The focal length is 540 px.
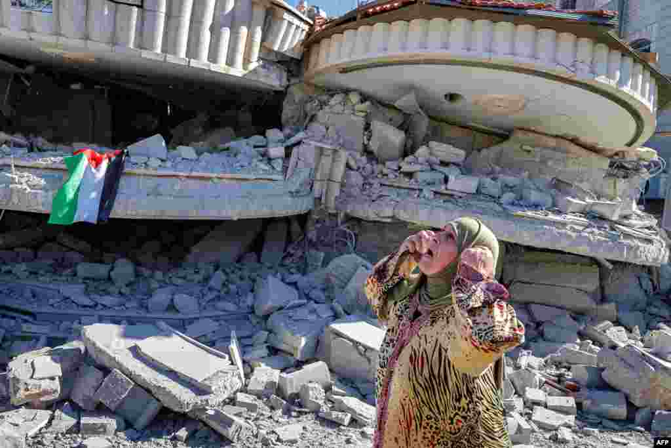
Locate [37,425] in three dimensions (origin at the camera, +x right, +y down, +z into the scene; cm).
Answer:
(-247, 167, 452)

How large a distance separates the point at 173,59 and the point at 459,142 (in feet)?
17.0

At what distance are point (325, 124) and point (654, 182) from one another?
37.9ft

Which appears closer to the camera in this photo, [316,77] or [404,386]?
[404,386]

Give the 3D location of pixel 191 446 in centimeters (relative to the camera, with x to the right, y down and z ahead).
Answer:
(-120, 184, 451)

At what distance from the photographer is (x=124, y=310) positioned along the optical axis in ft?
21.2

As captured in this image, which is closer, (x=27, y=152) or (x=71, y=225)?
(x=27, y=152)

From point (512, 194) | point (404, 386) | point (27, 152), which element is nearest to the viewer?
point (404, 386)

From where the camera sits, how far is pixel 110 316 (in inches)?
249

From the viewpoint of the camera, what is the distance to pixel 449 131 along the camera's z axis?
9891 mm

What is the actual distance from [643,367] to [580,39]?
416 centimetres

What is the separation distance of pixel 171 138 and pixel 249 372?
6.66 metres

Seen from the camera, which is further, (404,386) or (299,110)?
(299,110)

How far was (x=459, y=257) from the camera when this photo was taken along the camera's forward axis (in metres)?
2.26

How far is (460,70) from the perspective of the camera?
7.46 meters

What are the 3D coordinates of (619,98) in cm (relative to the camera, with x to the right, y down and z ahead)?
(404, -179, 775)

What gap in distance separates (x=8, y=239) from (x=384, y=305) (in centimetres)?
693

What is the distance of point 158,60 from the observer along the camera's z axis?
7395mm

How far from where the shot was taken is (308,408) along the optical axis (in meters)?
5.12

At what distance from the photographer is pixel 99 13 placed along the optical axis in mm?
6930

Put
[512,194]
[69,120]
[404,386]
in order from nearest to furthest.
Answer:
[404,386], [512,194], [69,120]

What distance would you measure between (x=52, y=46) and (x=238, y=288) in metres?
4.02

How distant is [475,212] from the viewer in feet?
25.9
